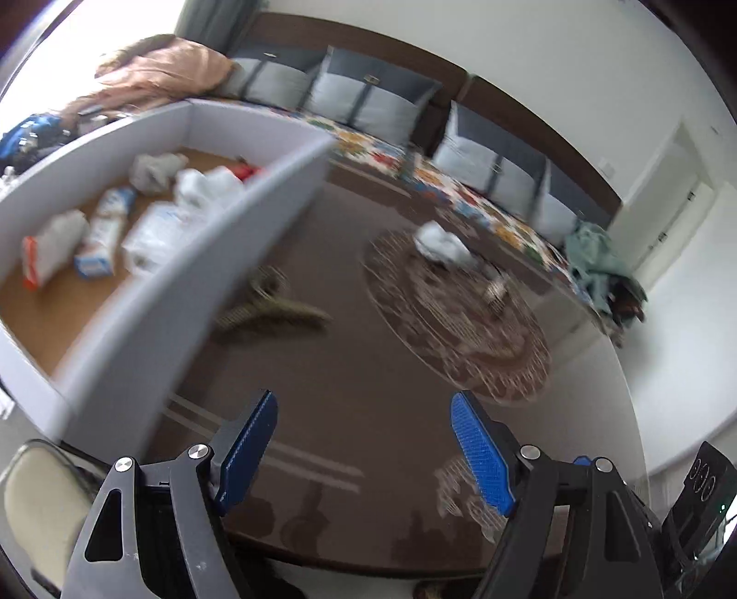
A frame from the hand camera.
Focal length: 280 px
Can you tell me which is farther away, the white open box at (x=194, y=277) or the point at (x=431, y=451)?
Of the white open box at (x=194, y=277) and the point at (x=431, y=451), the more distant from the viewpoint is the point at (x=431, y=451).
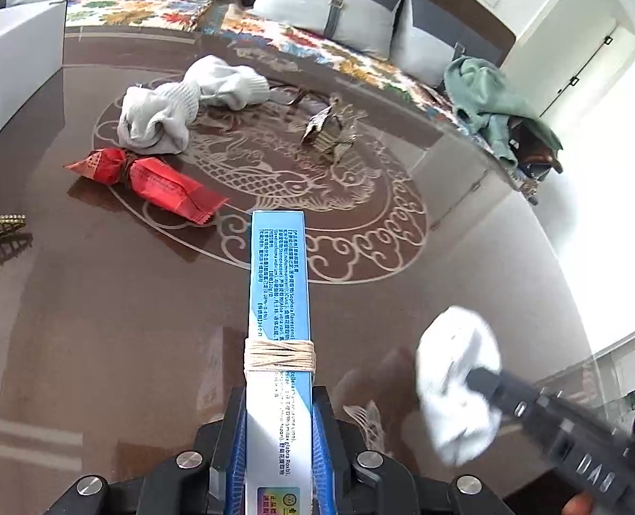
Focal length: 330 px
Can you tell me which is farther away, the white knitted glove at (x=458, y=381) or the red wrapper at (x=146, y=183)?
Of the white knitted glove at (x=458, y=381) and the red wrapper at (x=146, y=183), the more distant from the viewpoint is the red wrapper.
